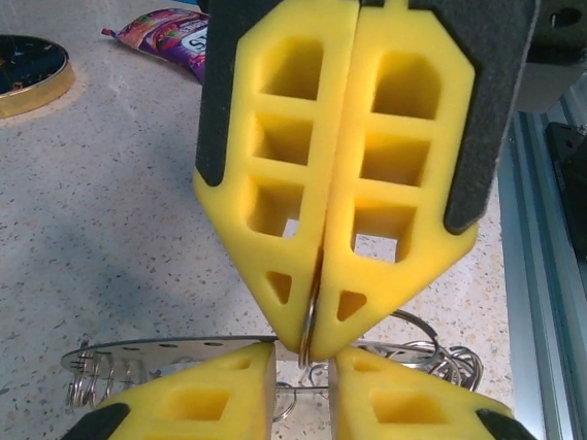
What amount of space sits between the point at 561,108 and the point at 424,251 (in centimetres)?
53.1

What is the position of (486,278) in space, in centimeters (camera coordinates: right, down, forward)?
(13.5, 4.1, 27.9)

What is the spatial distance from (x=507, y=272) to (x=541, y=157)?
17.8 cm

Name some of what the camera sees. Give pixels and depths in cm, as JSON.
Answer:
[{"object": "counter", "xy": [90, 209], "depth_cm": 29.6}]

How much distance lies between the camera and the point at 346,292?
72 millimetres

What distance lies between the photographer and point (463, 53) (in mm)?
61

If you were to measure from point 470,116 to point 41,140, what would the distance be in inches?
15.14

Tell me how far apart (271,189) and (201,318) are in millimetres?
185

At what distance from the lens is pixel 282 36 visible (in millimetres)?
66

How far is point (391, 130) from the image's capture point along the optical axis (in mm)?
65

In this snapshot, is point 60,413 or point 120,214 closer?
point 60,413

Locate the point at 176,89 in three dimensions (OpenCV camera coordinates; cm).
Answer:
(-12.6, -14.2, 43.5)

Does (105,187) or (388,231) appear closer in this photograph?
(388,231)

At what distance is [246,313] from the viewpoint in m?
0.245

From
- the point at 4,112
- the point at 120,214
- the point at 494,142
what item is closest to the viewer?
the point at 494,142

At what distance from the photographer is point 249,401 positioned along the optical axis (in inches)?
2.61

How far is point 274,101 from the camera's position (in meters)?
0.068

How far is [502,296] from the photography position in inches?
10.61
